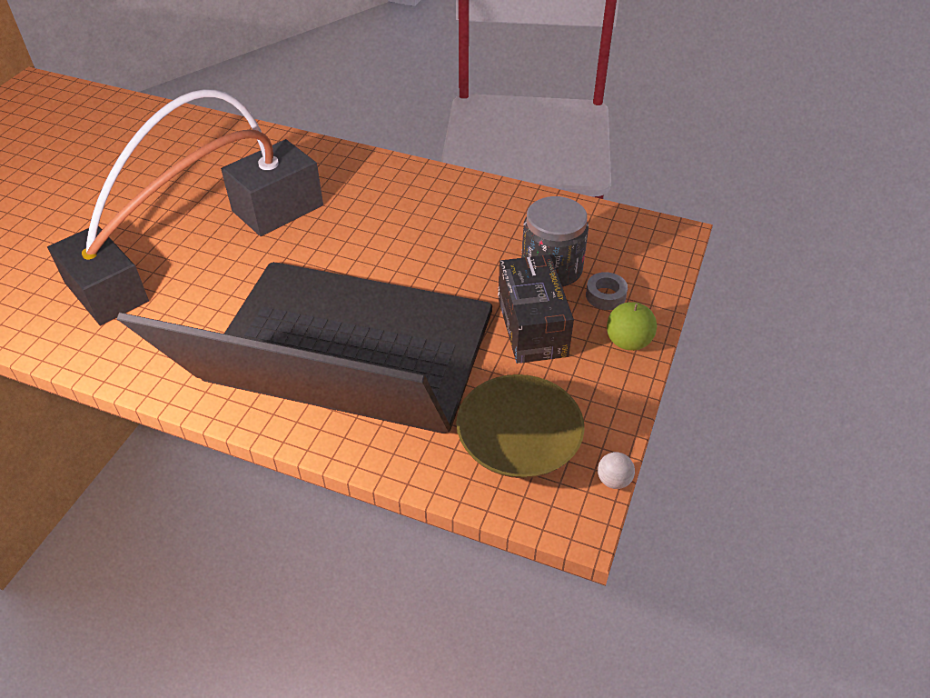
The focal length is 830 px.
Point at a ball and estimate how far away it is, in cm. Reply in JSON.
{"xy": [616, 470], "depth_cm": 89.0}
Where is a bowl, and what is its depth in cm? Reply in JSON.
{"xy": [519, 425], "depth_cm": 97.1}
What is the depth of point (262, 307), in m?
1.09
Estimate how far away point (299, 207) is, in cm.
122.3
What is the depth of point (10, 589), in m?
1.85
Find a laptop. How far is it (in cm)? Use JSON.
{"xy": [341, 331], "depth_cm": 106.2}
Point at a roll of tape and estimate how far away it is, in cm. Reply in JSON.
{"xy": [606, 298], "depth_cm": 109.3}
